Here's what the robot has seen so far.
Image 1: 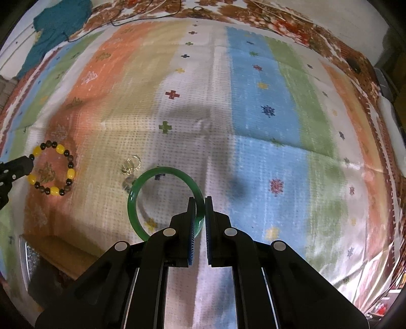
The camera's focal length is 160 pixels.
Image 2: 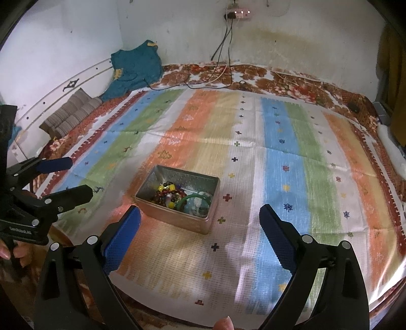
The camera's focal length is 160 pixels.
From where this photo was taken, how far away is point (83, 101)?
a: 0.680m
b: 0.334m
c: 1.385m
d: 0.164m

a: 0.680m

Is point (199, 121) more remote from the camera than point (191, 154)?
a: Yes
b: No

a: Yes

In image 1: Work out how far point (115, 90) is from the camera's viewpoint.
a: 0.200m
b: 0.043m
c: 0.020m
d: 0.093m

a: 0.200m

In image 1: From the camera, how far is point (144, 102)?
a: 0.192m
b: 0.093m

a: 0.192m

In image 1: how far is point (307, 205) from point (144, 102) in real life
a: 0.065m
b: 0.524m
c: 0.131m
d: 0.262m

d: 0.262m

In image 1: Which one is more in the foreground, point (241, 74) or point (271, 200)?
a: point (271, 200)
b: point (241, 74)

a: point (271, 200)

